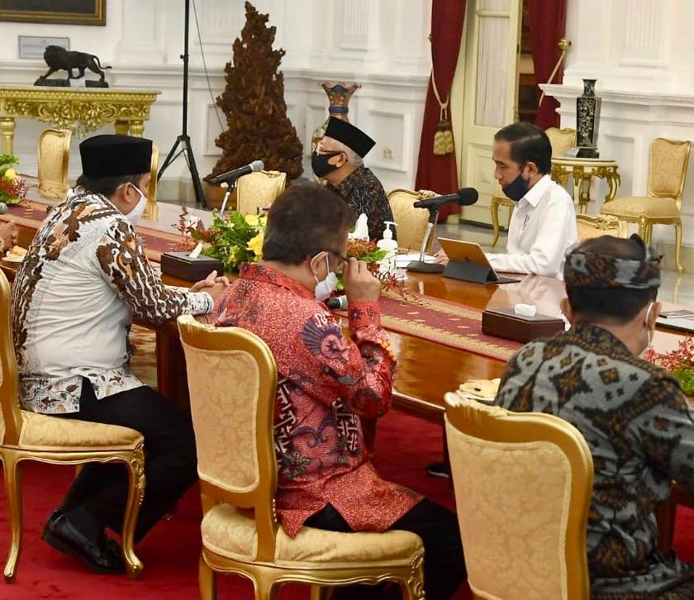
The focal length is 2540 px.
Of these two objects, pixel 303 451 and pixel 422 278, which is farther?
pixel 422 278

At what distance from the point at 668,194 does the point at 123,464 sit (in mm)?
10553

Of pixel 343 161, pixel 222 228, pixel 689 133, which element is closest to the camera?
pixel 222 228

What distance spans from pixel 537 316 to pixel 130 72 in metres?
17.1

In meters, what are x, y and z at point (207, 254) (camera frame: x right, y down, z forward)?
(-0.49, -0.16, 8.86)

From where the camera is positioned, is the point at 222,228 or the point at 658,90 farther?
the point at 658,90

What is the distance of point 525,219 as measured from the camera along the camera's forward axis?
9.75 m

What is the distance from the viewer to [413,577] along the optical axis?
5533 millimetres

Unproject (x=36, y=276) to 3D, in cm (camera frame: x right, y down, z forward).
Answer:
(-87, -7, 709)

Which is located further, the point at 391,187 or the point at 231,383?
the point at 391,187

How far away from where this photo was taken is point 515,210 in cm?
984

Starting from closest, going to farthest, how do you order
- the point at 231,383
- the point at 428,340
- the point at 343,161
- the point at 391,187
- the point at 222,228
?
the point at 231,383
the point at 428,340
the point at 222,228
the point at 343,161
the point at 391,187

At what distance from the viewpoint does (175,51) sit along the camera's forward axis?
955 inches

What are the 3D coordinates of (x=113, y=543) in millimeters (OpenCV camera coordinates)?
(-670, 699, 7288)

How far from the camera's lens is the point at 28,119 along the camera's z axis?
23326mm

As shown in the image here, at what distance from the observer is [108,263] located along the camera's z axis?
22.8 feet

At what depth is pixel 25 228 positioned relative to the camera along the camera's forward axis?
11.0m

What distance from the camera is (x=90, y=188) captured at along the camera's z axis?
730 cm

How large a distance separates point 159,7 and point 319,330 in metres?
18.9

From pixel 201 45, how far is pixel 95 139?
17.1 m

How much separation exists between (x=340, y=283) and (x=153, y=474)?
3.69 ft

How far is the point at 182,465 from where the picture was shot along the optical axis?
7133mm

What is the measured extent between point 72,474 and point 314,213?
3.59m
